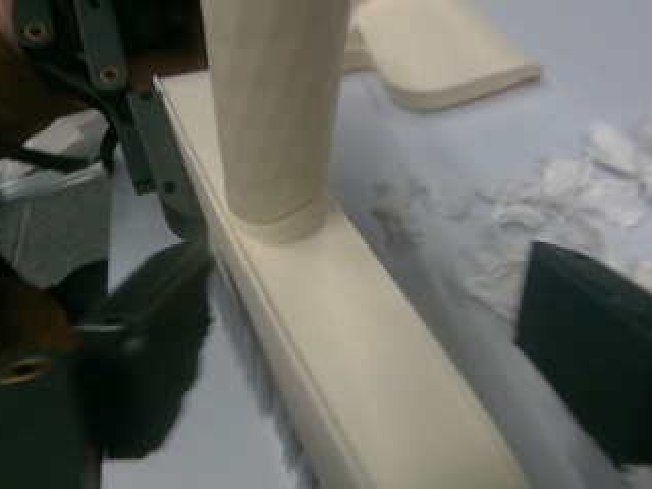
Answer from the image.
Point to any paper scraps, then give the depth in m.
644,172, 0.234 metres
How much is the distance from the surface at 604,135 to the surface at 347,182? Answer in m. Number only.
0.150
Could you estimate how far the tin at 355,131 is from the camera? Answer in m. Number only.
Not visible.
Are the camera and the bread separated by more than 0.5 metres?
Can't see any bread.
